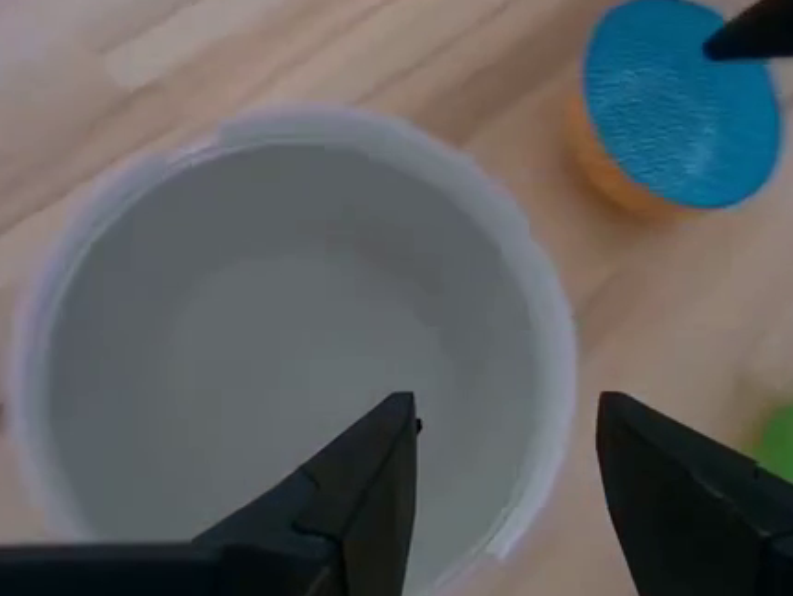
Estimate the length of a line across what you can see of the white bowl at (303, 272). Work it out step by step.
Actual size ≈ 18.2 cm
Edge pixels: (39, 282), (572, 410)
Size in the image = √((572 - 39)² + (410 - 282)²) = 548 px
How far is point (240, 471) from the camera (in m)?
0.27
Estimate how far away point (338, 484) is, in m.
0.07
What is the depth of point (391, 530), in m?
0.08
